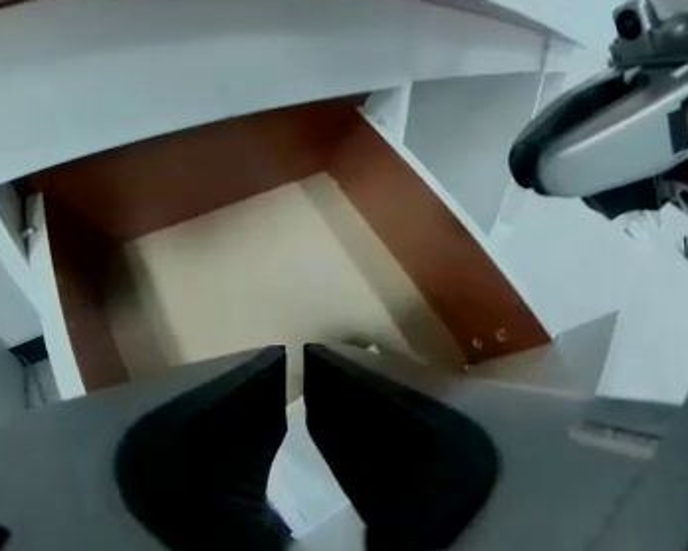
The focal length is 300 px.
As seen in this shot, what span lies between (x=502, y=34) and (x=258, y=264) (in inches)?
17.67

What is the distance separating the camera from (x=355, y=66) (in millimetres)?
185

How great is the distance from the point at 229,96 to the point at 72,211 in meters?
0.146

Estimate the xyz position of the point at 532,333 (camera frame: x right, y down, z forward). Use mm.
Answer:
(157, 53, 245)

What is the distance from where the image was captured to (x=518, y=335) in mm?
257

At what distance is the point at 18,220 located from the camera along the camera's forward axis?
110mm

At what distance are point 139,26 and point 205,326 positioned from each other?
22.0cm

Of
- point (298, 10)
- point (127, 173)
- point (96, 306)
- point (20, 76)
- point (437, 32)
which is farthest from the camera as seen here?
point (437, 32)

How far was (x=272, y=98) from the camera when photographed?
0.516 feet

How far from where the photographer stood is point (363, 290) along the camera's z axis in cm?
30.5

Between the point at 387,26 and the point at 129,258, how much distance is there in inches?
11.57

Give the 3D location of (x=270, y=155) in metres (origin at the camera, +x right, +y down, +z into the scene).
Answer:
(-0.066, -0.109, 0.253)

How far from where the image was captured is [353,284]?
0.304m

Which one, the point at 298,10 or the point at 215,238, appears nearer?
the point at 298,10

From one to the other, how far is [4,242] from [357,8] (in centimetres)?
26.2

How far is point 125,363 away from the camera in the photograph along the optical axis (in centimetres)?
20.2

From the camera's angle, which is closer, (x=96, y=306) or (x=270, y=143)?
(x=96, y=306)

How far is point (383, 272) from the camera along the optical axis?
0.321m

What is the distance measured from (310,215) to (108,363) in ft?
0.762

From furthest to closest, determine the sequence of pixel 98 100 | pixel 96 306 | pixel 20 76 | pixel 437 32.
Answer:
pixel 437 32 → pixel 96 306 → pixel 98 100 → pixel 20 76

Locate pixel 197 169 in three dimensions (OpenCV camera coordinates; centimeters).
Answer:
(-11.6, -8.2, 20.8)

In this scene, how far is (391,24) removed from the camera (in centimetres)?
18.1

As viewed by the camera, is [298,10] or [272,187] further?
[272,187]
